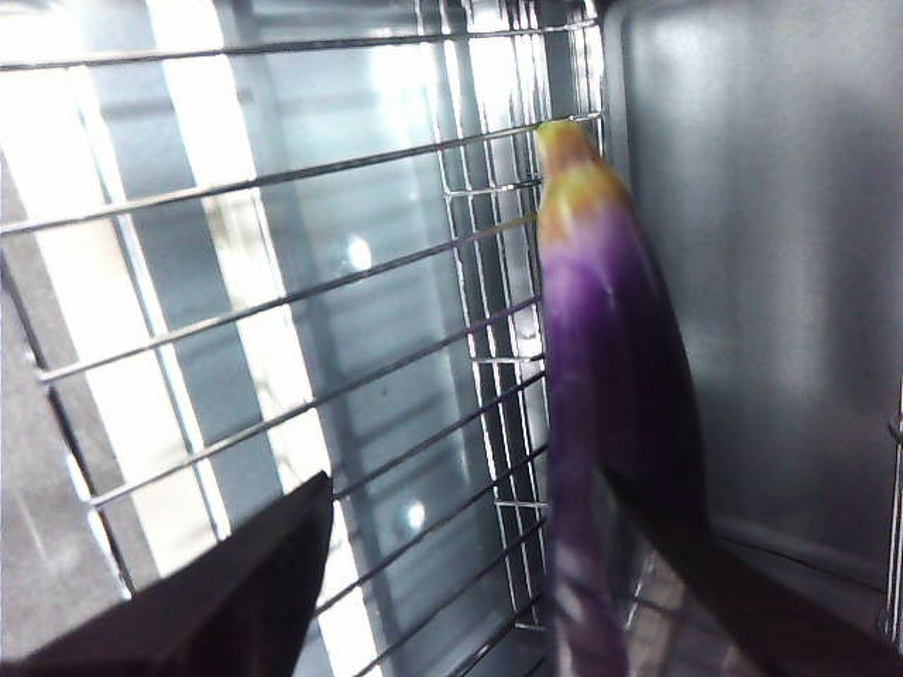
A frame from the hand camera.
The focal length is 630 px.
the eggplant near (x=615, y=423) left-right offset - 1 inch right
